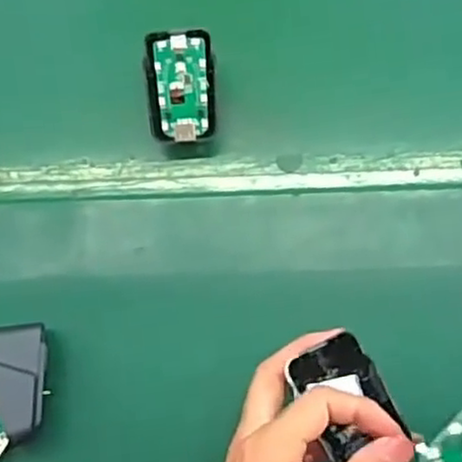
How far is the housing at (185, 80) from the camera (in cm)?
43.7
